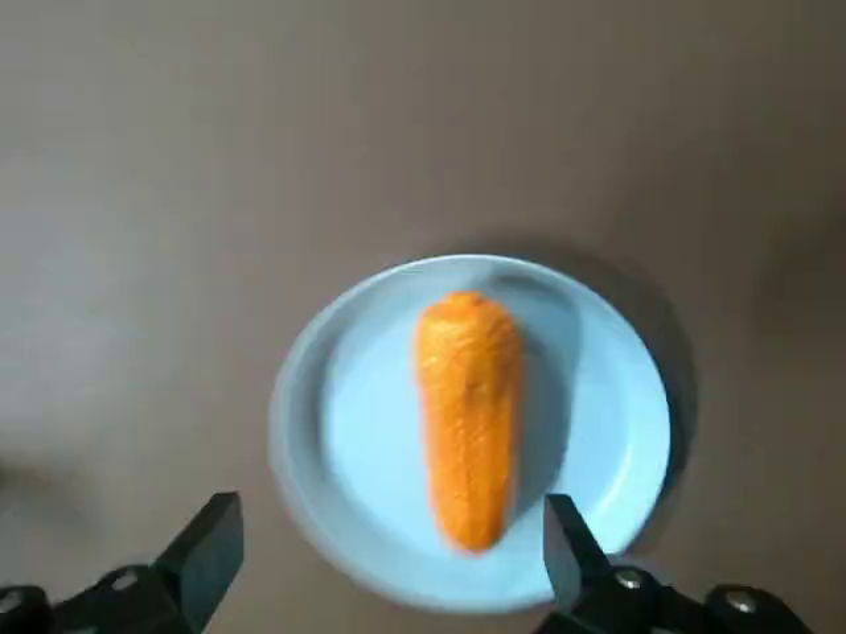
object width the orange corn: 4.1cm
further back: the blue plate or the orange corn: The blue plate
